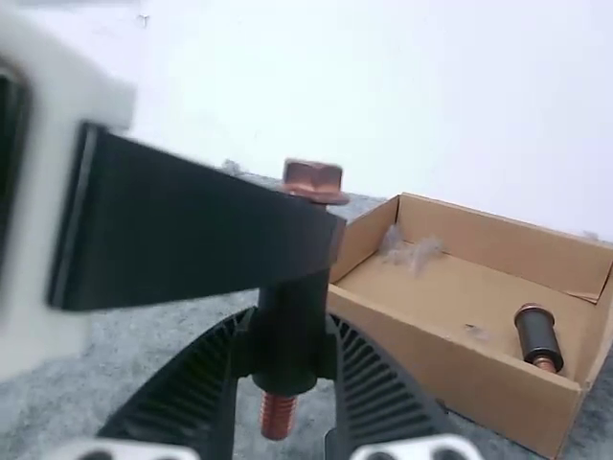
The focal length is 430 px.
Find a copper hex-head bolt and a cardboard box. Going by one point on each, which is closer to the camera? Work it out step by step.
Copper hex-head bolt: at (313, 181), depth ≈ 10.8 cm
Cardboard box: at (501, 264), depth ≈ 31.8 cm
Comparison: 10.8 < 31.8
Closer: copper hex-head bolt
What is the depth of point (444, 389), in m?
0.204
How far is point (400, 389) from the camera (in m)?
0.090
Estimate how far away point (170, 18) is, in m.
0.547
